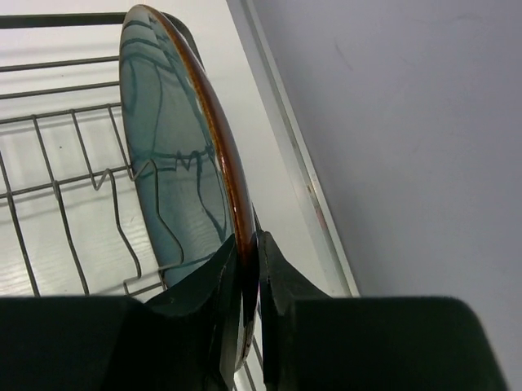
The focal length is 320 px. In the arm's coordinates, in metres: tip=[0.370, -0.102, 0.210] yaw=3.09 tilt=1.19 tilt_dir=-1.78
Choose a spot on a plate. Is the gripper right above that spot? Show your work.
Plate: pixel (175, 155)
Spot straight below the gripper: (193, 267)
Gap right in the picture ≈ -0.033 m
Gap up in the picture ≈ 0.056 m
Picture right, in the arm's axes = (cos(yaw), sin(yaw)) = (cos(3.09), sin(3.09)) = (-0.999, 0.052)
Picture up, in the arm's axes = (-sin(yaw), cos(yaw)) = (-0.052, -0.999)
Move = gap right · picture right + gap up · picture up = -0.033 · (-0.999, 0.052) + 0.056 · (-0.052, -0.999) = (0.030, -0.058) m
New position = tip + move = (0.370, -0.102) + (0.030, -0.058) = (0.400, -0.160) m
Length of the move = √(0.030² + (-0.058)²) = 0.065 m
Lined up (within 0.02 m)? 0.065 ≥ 0.02, so no
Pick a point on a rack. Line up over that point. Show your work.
Rack: pixel (57, 163)
Spot straight below the gripper: (193, 267)
Gap right in the picture ≈ -0.126 m
Gap up in the picture ≈ 0.089 m
Picture right, in the arm's axes = (cos(yaw), sin(yaw)) = (cos(3.09), sin(3.09)) = (-0.999, 0.052)
Picture up, in the arm's axes = (-sin(yaw), cos(yaw)) = (-0.052, -0.999)
Move = gap right · picture right + gap up · picture up = -0.126 · (-0.999, 0.052) + 0.089 · (-0.052, -0.999) = (0.121, -0.095) m
New position = tip + move = (0.370, -0.102) + (0.121, -0.095) = (0.491, -0.197) m
Length of the move = √(0.121² + (-0.095)²) = 0.154 m
Lined up already (within 0.02 m)? 0.154 ≥ 0.02, so no
